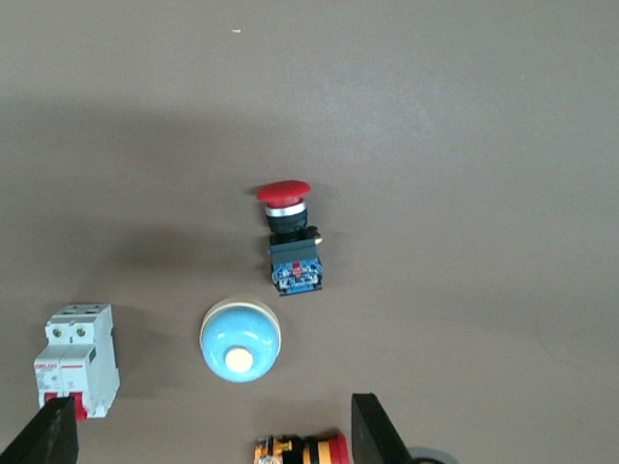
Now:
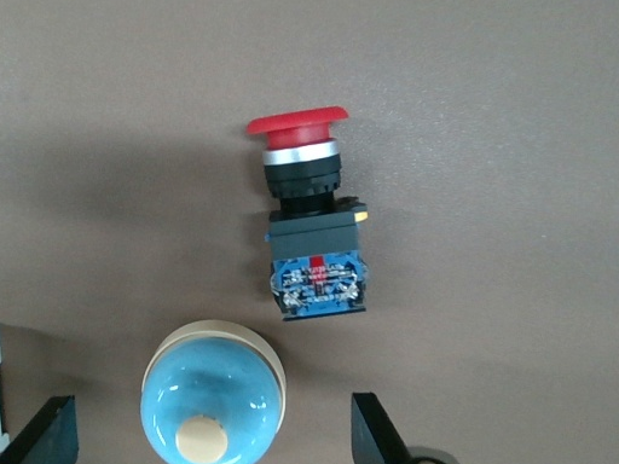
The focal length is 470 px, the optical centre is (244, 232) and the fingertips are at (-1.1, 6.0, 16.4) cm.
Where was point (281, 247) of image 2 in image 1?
[276, 258]
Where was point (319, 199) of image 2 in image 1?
[296, 232]
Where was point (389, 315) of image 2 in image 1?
[336, 290]
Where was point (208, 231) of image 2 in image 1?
[235, 247]
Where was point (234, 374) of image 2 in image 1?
[253, 325]
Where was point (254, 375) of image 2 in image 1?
[263, 325]
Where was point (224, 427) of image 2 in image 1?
[250, 352]
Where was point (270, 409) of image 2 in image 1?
[273, 342]
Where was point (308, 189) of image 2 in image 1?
[290, 228]
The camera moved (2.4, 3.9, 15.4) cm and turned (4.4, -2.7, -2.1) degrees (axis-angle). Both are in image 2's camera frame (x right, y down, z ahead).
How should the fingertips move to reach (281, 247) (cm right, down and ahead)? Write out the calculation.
Match in image 1: (276, 258)
Lens distortion: small
Without the rotation = (276, 258) rotated by (-4.4, 2.7, 2.1) degrees = (297, 296)
Disparity in y = 296 - 247 = 49 px
Pixels from centre = 296 - 232 = 64 px
Depth = (focal length * move down - pixels from centre * move ahead) / disparity = (470 * 3.9 - 64 * 15.4) / 49 = (1833 - 985.6) / 49 = 847.4 / 49 = 17.3 cm
Right of the camera = (x - centre x) * depth / focal length = (281 - 244) * 17.3 / 470 = 1.4 cm
Down from the camera = (y - centre y) * depth / focal length = (247 - 232) * 17.3 / 470 = 0.6 cm
From the fingertips = (right, down, depth) - fingertips = (1.4, 0.6, 17.3) - (-1.1, 6.0, 16.4) = (2.5, -5.4, 0.9) cm
Between the fingers? no
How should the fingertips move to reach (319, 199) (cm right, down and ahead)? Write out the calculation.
Match in image 1: (296, 232)
Lens distortion: small
Without the rotation = (296, 232) rotated by (-4.4, 2.7, 2.1) degrees = (318, 271)
Disparity in y = 271 - 199 = 72 px
Pixels from centre = 271 - 232 = 39 px
Depth = (focal length * move down - pixels from centre * move ahead) / disparity = (470 * 3.9 - 39 * 15.4) / 72 = (1833 - 600.6) / 72 = 1232.4 / 72 = 17.1 cm
Right of the camera = (x - centre x) * depth / focal length = (319 - 244) * 17.1 / 470 = 2.7 cm
Down from the camera = (y - centre y) * depth / focal length = (199 - 232) * 17.1 / 470 = -1.2 cm
From the fingertips = (right, down, depth) - fingertips = (2.7, -1.2, 17.1) - (-1.1, 6.0, 16.4) = (3.8, -7.2, 0.7) cm
Between the fingers? no
